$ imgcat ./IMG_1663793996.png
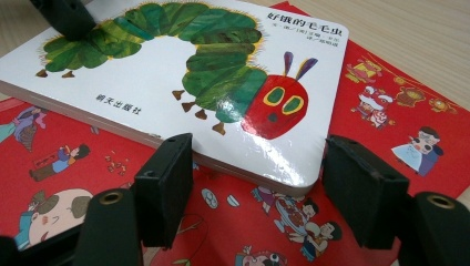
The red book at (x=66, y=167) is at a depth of 112 millimetres.
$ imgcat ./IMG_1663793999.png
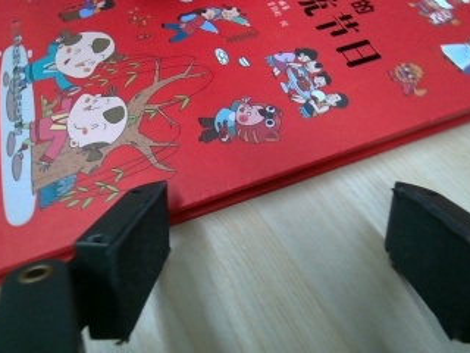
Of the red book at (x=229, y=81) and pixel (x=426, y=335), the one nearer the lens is pixel (x=426, y=335).
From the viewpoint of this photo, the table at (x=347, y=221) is 107 millimetres away.
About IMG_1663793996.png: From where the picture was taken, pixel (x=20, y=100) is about 138 millimetres away.
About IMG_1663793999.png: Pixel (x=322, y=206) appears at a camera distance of 110 millimetres.
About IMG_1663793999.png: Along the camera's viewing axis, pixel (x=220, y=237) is 107 millimetres out.
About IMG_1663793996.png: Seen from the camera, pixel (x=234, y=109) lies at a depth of 102 millimetres.
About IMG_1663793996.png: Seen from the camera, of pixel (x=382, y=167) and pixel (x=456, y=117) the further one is pixel (x=456, y=117).
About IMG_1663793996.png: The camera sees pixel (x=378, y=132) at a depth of 123 millimetres.
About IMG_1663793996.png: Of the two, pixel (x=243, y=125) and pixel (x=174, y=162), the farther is pixel (x=243, y=125).
